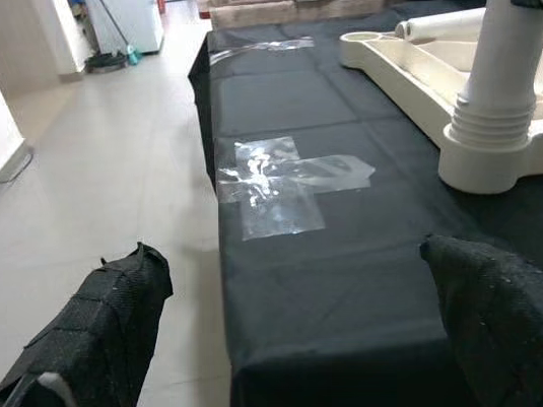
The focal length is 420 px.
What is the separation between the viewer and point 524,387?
6.5cm

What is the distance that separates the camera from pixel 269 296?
0.737 feet

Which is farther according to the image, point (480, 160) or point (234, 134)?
point (234, 134)

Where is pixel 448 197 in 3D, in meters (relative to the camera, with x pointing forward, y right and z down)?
(0.289, 0.124, -0.004)

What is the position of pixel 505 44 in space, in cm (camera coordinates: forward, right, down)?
(23.9, 13.4, -9.1)

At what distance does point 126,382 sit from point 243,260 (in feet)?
0.574

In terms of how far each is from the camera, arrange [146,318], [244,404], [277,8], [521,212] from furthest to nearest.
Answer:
[277,8] → [521,212] → [244,404] → [146,318]

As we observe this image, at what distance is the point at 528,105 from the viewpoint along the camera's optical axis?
0.254 metres

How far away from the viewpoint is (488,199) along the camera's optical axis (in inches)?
11.08

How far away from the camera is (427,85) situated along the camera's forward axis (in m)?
0.415

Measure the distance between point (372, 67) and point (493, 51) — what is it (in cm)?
26.2

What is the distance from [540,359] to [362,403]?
153 mm

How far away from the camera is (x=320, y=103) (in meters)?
0.462

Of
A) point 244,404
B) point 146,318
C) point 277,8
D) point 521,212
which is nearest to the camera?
point 146,318

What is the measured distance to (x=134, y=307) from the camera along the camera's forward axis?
80 millimetres

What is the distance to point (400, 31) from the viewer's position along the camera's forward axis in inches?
19.66

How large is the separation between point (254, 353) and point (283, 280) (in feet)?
0.164

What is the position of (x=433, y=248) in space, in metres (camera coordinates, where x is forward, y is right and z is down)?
(0.100, 0.039, 0.011)

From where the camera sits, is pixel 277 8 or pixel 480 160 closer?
pixel 480 160

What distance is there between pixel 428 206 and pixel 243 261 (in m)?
0.133

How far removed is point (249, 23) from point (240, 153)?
34.79 inches

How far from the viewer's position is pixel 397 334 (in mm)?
199
